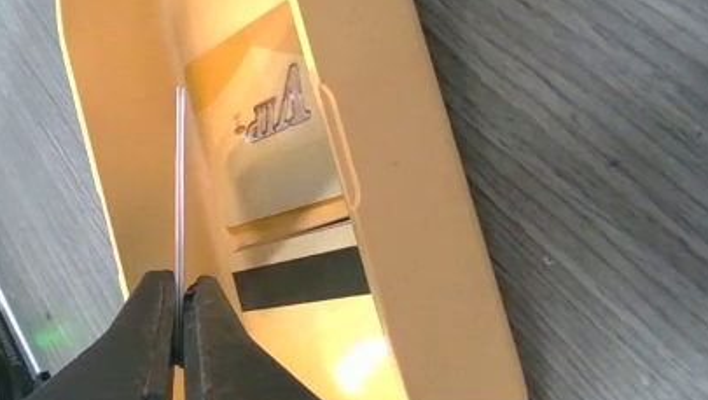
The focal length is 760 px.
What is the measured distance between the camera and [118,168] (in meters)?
0.221

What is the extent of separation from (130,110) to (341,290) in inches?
3.42

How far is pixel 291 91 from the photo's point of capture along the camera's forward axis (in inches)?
8.13

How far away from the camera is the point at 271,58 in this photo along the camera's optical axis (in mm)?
210

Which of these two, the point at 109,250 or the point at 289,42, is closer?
the point at 289,42

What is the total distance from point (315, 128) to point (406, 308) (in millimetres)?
69

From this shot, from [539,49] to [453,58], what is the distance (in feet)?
0.068

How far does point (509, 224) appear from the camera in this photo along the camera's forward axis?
17.8 cm

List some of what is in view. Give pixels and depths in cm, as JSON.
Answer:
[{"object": "logo", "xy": [275, 110], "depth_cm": 21.2}]

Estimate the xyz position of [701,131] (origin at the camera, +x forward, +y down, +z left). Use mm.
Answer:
(149, -12, -60)

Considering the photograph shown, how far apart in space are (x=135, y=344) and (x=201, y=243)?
0.138 metres

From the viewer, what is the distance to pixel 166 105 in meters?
0.236

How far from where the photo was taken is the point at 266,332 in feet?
0.751

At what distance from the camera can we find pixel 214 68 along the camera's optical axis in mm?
228

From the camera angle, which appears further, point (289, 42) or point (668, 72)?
point (289, 42)

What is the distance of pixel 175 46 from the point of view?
23.8 cm

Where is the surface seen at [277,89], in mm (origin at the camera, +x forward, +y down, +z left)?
(210, -31, 22)

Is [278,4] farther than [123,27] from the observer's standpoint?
No
